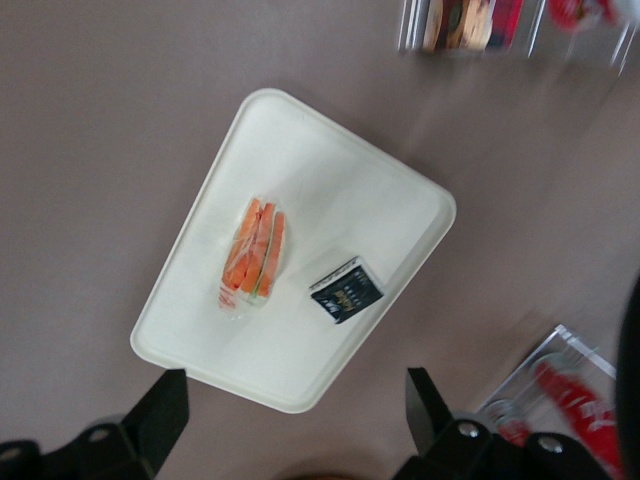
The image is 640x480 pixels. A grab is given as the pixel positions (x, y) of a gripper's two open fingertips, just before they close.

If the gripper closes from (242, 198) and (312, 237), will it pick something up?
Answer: No

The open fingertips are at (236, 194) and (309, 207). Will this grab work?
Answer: No

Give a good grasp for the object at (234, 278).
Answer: [[213, 254], [294, 273]]

